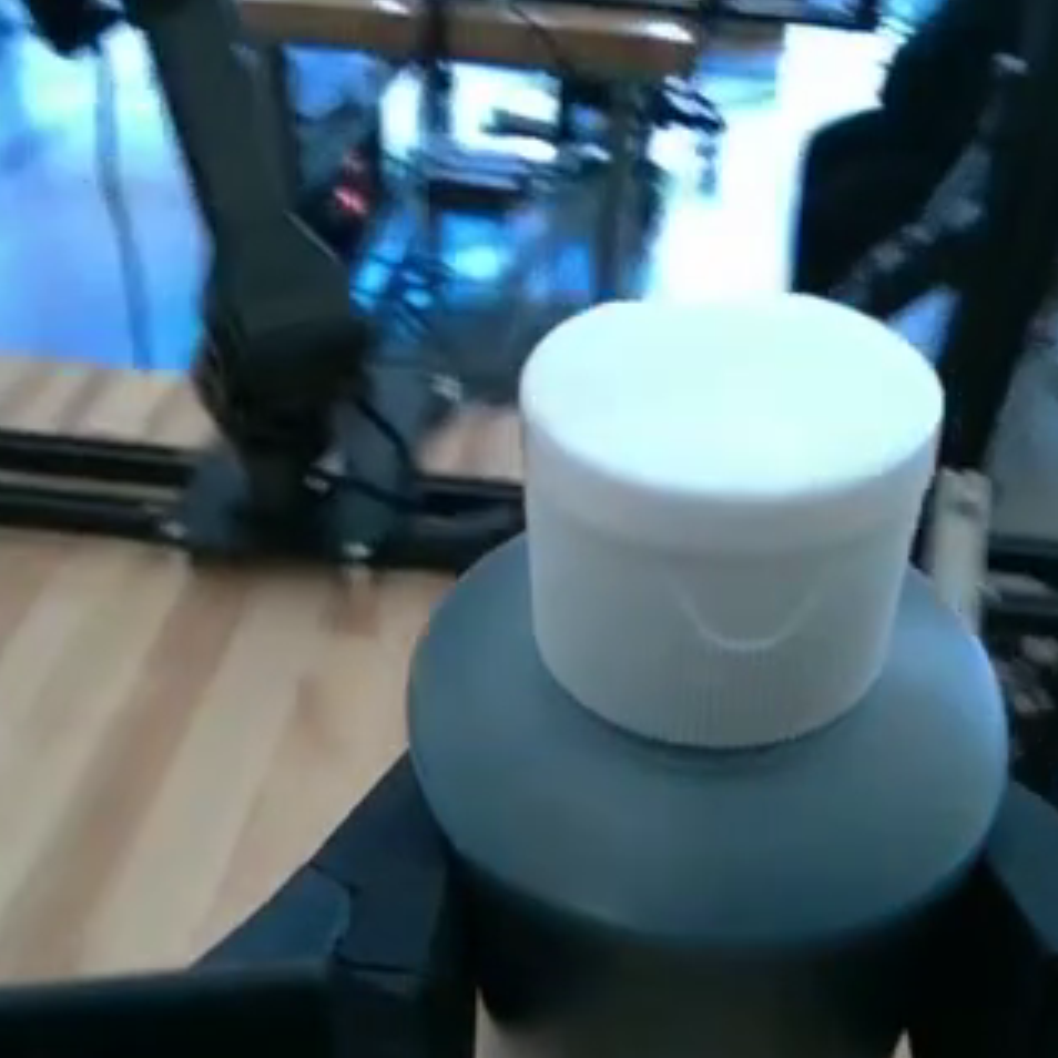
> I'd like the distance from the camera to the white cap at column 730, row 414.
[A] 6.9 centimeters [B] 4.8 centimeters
[A]
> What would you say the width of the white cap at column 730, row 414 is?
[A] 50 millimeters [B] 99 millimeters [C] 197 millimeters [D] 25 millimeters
[D]
